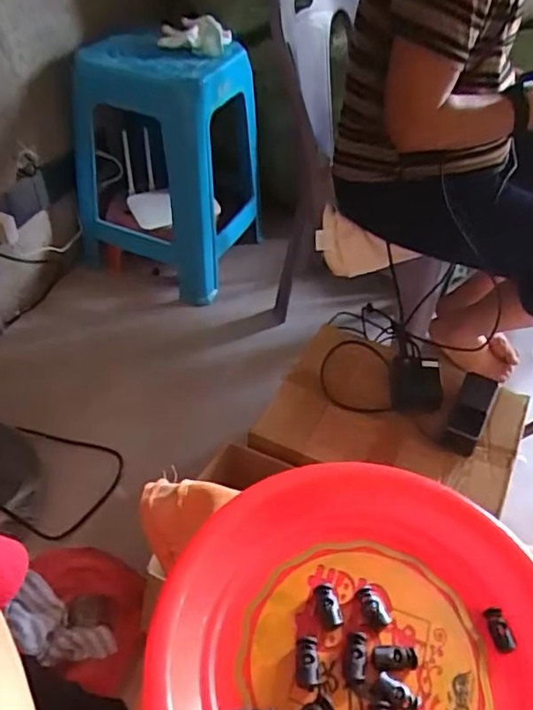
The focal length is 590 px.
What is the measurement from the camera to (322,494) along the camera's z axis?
0.428 metres

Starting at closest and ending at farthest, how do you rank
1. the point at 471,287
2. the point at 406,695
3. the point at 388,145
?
the point at 406,695 < the point at 388,145 < the point at 471,287

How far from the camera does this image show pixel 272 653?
1.194 feet

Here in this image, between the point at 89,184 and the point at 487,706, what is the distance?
1224 mm

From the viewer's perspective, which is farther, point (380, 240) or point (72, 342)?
point (72, 342)

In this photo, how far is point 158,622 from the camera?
35.8 centimetres

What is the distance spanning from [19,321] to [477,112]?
0.975 meters

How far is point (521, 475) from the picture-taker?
44.20 inches

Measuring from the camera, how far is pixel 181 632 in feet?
1.177

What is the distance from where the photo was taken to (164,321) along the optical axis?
4.225 ft

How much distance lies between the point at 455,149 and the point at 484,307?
0.341m

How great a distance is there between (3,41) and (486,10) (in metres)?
0.771

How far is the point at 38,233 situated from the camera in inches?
48.48

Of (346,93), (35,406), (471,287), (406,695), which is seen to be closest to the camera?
(406,695)

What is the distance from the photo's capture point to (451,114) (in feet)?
2.870

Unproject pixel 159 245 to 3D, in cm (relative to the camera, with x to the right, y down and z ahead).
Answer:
(-24.0, -24.5, 132.8)

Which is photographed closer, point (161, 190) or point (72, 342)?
point (72, 342)

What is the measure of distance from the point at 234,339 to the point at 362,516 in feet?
2.931

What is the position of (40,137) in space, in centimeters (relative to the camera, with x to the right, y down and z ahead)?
(-43.8, -42.0, 116.0)

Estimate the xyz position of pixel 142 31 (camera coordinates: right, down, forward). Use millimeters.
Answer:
(-231, -602, 1114)

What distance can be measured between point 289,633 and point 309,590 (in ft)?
0.101

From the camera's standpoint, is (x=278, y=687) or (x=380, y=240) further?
(x=380, y=240)

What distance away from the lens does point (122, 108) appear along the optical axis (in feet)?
3.891
